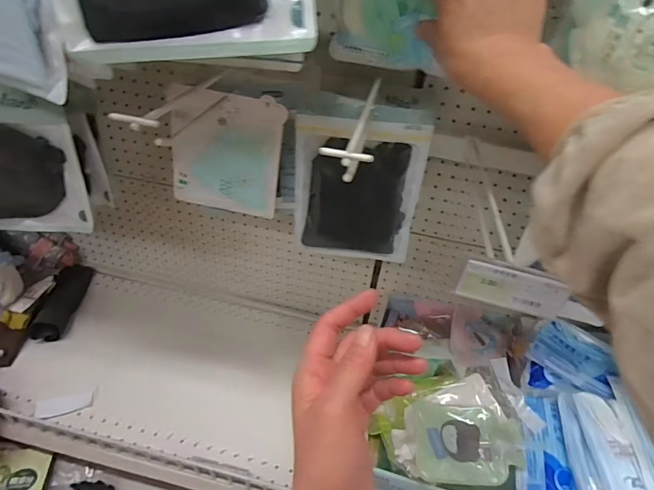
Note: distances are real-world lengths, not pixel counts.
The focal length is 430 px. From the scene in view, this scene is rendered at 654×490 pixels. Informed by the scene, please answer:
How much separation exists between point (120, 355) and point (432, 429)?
2.030ft

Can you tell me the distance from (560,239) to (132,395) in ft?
2.663

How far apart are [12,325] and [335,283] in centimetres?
65.3

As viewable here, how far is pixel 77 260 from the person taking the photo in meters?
1.044

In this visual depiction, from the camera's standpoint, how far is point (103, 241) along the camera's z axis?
1.014m

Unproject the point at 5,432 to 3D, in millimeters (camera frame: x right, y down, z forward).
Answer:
(-549, 322, 750)

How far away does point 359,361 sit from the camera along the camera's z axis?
27.4 cm

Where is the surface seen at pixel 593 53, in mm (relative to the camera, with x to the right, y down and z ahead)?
(215, -155, 344)

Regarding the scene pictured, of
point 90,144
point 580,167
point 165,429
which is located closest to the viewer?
point 580,167

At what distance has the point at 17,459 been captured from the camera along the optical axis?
30.65 inches

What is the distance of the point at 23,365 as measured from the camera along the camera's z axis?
0.823m

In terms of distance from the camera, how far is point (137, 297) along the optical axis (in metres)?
1.009

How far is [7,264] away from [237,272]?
460 millimetres

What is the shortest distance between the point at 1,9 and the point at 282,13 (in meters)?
0.214

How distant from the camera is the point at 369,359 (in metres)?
0.276

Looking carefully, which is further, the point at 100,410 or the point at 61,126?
the point at 100,410

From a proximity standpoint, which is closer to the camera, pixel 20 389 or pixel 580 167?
pixel 580 167

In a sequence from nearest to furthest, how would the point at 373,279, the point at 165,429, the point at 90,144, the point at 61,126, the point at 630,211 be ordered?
the point at 630,211, the point at 61,126, the point at 90,144, the point at 165,429, the point at 373,279

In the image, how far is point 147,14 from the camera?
11.35 inches

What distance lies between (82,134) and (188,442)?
538 mm

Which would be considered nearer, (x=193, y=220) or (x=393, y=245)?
(x=393, y=245)

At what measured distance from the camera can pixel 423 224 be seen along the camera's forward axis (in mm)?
829

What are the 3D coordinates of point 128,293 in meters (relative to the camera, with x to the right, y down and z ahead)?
(-0.464, 0.113, 1.017)
